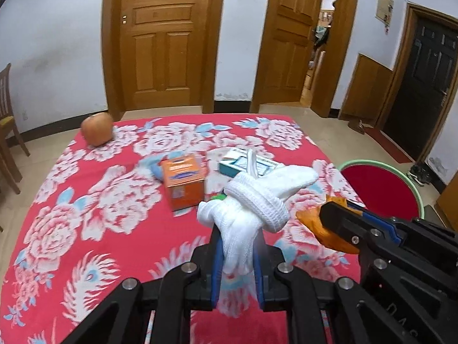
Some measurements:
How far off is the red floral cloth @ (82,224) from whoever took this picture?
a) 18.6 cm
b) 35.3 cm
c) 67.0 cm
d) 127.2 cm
a)
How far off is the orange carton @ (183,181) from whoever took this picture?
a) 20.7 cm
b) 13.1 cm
a)
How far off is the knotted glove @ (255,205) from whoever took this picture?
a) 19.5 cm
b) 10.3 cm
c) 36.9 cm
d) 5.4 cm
b)
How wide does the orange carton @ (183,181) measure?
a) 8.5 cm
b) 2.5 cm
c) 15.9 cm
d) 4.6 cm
d)
